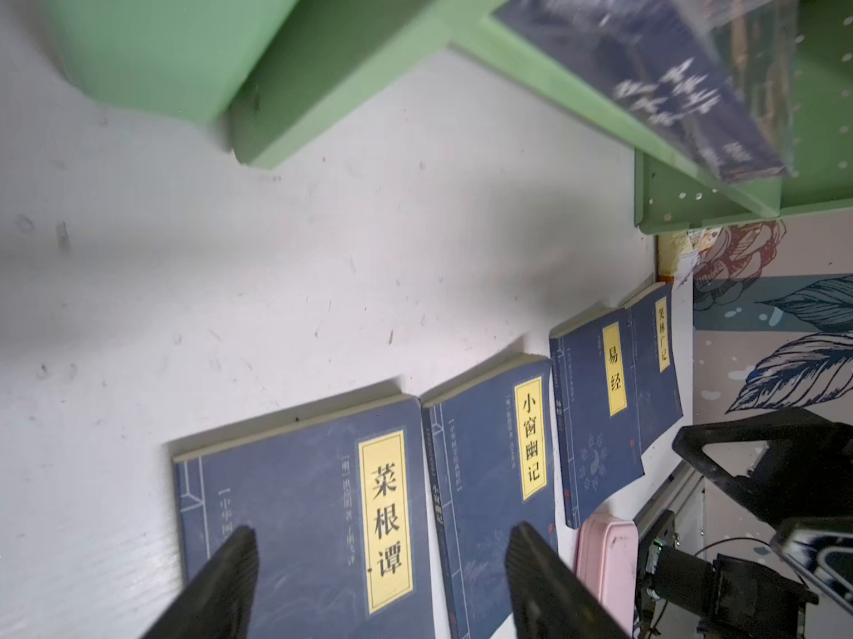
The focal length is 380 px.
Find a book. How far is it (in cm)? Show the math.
Pixel: (486, 418)
Opposite edges: (485, 370), (496, 629)
Size in the image = sqrt((496 - 485)**2 + (629 - 370)**2) = 259 px
Real size ~ 19.0 cm
Distance = focal length * real size / size in the image = 380 * 19.0 / 259 = 27.9 cm
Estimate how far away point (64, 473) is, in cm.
13.8
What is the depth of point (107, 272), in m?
0.144
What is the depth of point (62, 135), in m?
0.135
